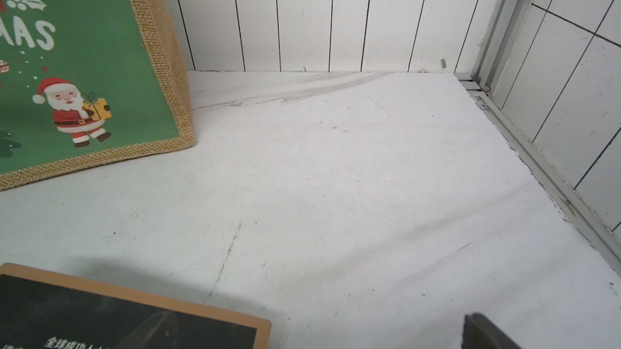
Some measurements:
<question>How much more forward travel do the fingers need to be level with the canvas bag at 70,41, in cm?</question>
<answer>Around 17.6 centimeters.</answer>
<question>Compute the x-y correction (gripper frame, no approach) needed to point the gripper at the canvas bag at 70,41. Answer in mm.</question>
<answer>Left: 192 millimeters and up: 64 millimeters.</answer>
